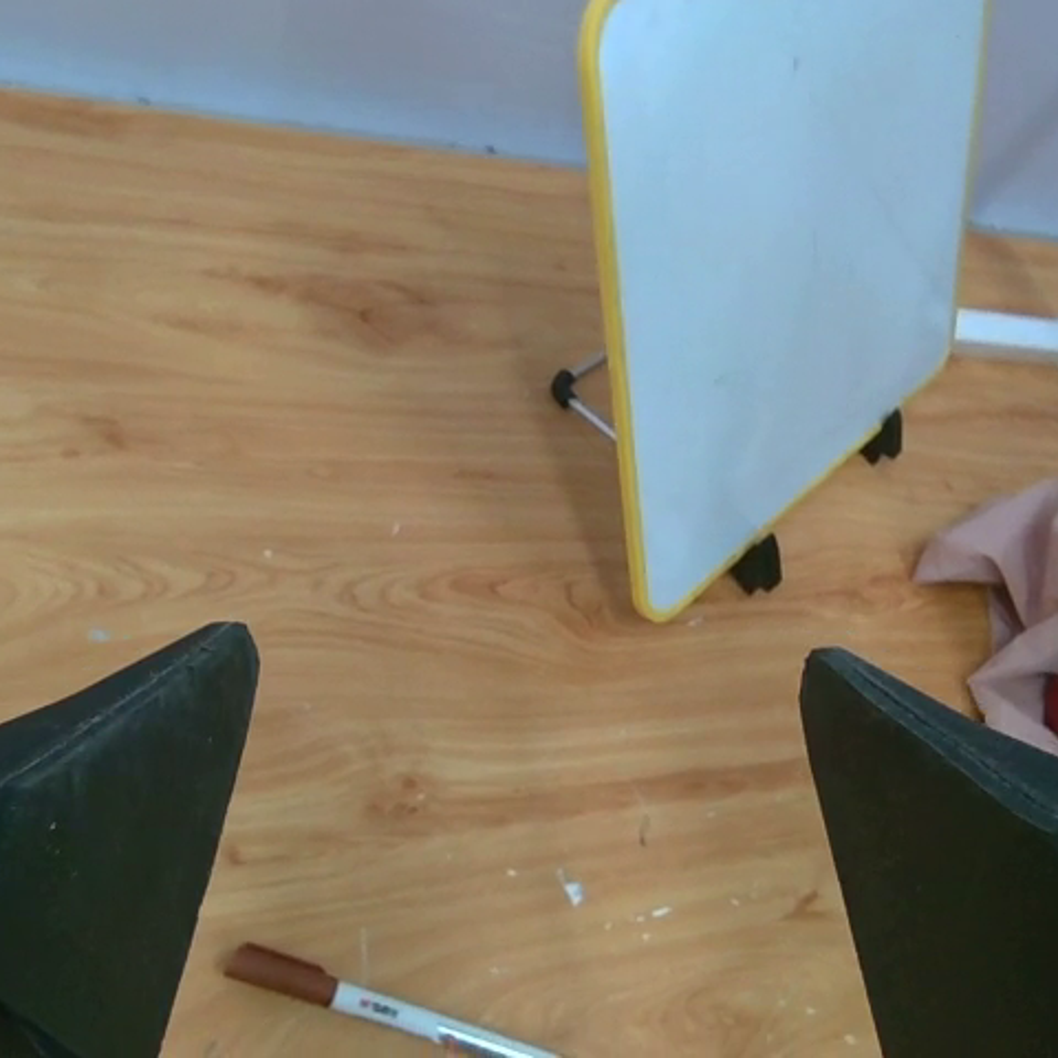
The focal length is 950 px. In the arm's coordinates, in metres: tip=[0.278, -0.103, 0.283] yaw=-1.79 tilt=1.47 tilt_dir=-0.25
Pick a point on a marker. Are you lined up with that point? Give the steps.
Marker: pixel (261, 968)
Spot straight below the gripper: (318, 963)
Gap right in the image ≈ -0.022 m
Gap up in the image ≈ -0.005 m
Image right, in the arm's axes = (cos(yaw), sin(yaw)) = (cos(-1.79), sin(-1.79)) = (-0.217, -0.976)
Image up, in the arm's axes = (-sin(yaw), cos(yaw)) = (0.976, -0.217)
Move = gap right · image right + gap up · image up = -0.022 · (-0.217, -0.976) + (-0.005) · (0.976, -0.217) = (0.000, 0.023) m
Target = tip + move = (0.278, -0.103) + (0.000, 0.023) = (0.278, -0.080) m
Distance to move = √(0.000² + 0.023²) = 0.023 m
Lined up (within 0.02 m)? 0.023 ≥ 0.02, so no
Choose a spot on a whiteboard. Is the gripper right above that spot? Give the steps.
Whiteboard: pixel (781, 111)
Spot straight below the gripper: (318, 963)
Gap right in the image ≈ 0.129 m
Gap up in the image ≈ 0.319 m
Image right, in the arm's axes = (cos(yaw), sin(yaw)) = (cos(-1.79), sin(-1.79)) = (-0.217, -0.976)
Image up, in the arm's axes = (-sin(yaw), cos(yaw)) = (0.976, -0.217)
Move = gap right · image right + gap up · image up = 0.129 · (-0.217, -0.976) + 0.319 · (0.976, -0.217) = (0.283, -0.195) m
Target = tip + move = (0.278, -0.103) + (0.283, -0.195) = (0.561, -0.298) m
Distance to move = √(0.283² + (-0.195)²) = 0.344 m
Lined up (within 0.02 m)? 0.344 ≥ 0.02, so no
